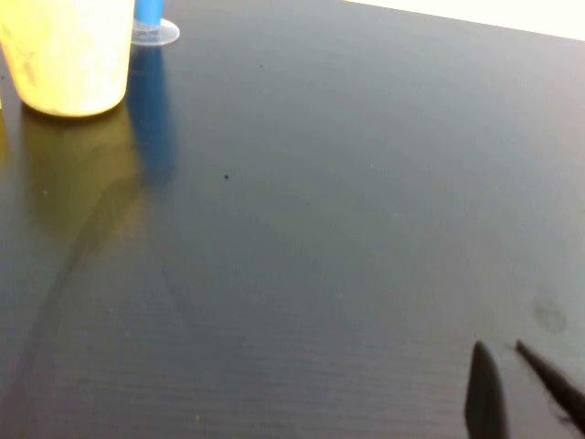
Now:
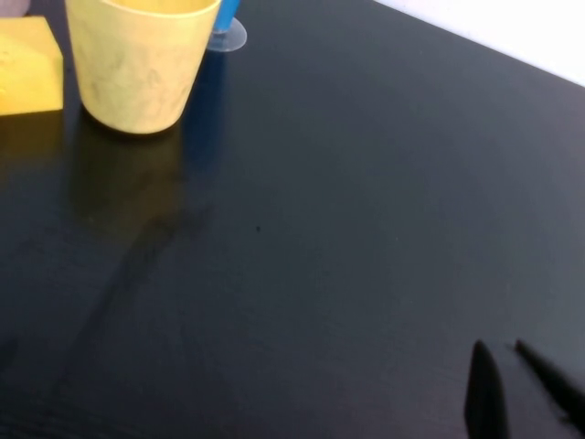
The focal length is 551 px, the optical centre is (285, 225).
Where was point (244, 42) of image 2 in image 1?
[178, 36]
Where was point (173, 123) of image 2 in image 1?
[118, 100]
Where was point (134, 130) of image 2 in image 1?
[79, 111]
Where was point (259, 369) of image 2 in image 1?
[257, 298]
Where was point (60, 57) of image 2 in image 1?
out of view
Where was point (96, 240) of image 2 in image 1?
[52, 206]
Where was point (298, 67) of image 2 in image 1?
[237, 49]
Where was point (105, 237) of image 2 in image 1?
[61, 203]
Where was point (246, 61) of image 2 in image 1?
[183, 50]
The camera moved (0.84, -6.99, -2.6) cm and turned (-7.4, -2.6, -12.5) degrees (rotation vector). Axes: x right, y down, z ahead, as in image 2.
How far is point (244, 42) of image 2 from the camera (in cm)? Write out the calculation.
In image 1: (178, 36)
Lens distortion: small
Corrected for the turn = (178, 36) rotated by (7.4, 2.6, 12.5) degrees = (252, -63)
Shift in y = -63 - 42 = -105 px
Pixels from centre = -63 - 225 = -288 px
Depth = (focal length · move down - pixels from centre · move ahead) / shift = (551 · (-6.99) - (-288) · (-2.6)) / (-105) = (-3851.49 - 748.8) / (-105) = -4600.29 / (-105) = 43.8 cm
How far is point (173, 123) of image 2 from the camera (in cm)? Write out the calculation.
In image 1: (118, 100)
Lens distortion: small
Corrected for the turn = (118, 100) rotated by (7.4, 2.6, 12.5) degrees = (178, -7)
Shift in y = -7 - 123 = -130 px
Pixels from centre = -7 - 225 = -232 px
Depth = (focal length · move down - pixels from centre · move ahead) / shift = (551 · (-6.99) - (-232) · (-2.6)) / (-130) = (-3851.49 - 603.2) / (-130) = -4454.69 / (-130) = 34.3 cm
